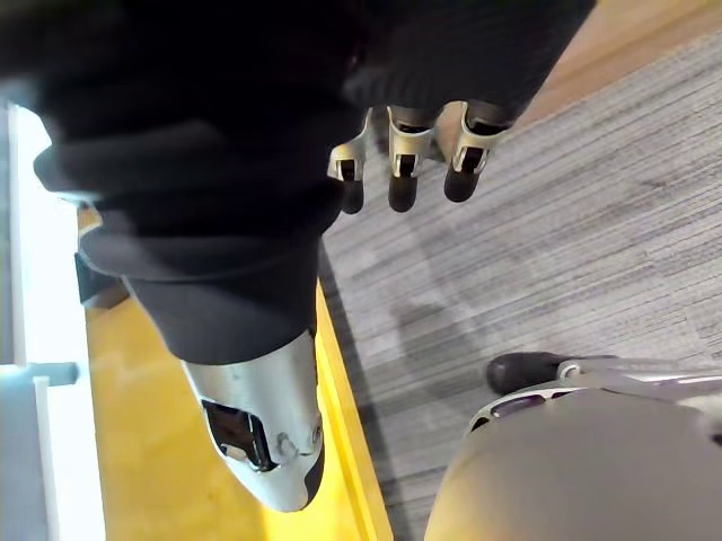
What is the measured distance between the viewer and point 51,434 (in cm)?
78.5

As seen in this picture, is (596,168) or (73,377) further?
(73,377)

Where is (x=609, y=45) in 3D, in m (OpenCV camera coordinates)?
(0.378, -0.346, 0.502)

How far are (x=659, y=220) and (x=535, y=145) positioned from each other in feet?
0.710

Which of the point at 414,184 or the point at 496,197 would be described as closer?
the point at 414,184

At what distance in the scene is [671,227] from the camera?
50.0cm

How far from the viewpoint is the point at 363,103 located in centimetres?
6.2

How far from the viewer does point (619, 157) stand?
0.540 meters

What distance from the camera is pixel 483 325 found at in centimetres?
57.6

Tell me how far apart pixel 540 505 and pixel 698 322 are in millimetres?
530

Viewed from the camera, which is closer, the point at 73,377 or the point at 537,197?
the point at 537,197

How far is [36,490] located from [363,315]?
0.788 m

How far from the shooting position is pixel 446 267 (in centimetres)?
61.5

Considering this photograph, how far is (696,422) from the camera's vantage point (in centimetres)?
16.0

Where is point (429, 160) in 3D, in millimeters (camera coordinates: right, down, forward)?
(148, -232, 660)

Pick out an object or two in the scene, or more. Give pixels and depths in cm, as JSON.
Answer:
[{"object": "grey floor", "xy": [564, 259], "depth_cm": 54.6}]

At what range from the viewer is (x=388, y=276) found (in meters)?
0.653

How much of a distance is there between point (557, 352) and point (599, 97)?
1.382 feet
